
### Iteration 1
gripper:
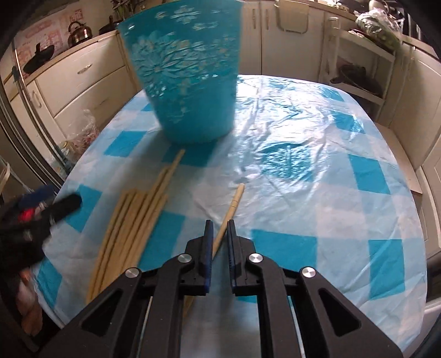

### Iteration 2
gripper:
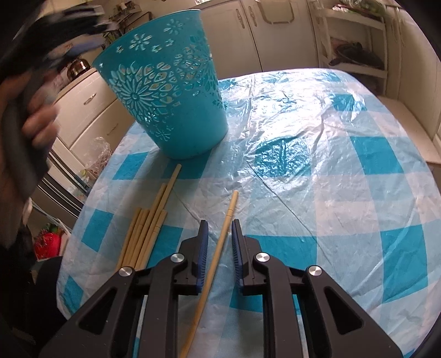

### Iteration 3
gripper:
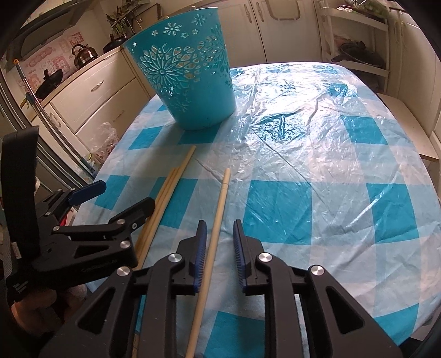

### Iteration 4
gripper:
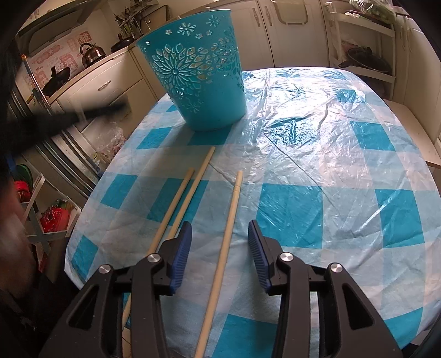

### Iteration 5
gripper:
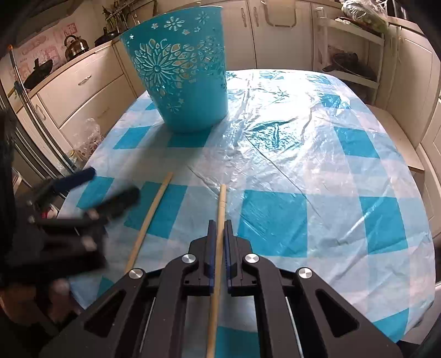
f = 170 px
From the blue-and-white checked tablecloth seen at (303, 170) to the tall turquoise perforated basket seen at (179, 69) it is 17.5 centimetres.
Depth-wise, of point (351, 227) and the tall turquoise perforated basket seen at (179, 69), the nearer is point (351, 227).
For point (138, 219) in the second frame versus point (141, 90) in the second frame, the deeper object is point (138, 219) in the second frame.
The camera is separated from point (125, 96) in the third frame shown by 116.5 centimetres.
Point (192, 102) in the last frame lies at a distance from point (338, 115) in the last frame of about 22.6 centimetres.
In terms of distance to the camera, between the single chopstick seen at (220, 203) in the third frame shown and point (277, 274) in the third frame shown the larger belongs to the single chopstick seen at (220, 203) in the third frame shown.
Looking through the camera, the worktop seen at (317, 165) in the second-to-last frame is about 15.4 centimetres away.
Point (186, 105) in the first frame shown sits 15.9 centimetres from the camera.
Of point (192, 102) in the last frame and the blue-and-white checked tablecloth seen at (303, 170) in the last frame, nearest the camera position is the blue-and-white checked tablecloth seen at (303, 170) in the last frame.
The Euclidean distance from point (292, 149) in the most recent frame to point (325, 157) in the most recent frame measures 4.1 centimetres.
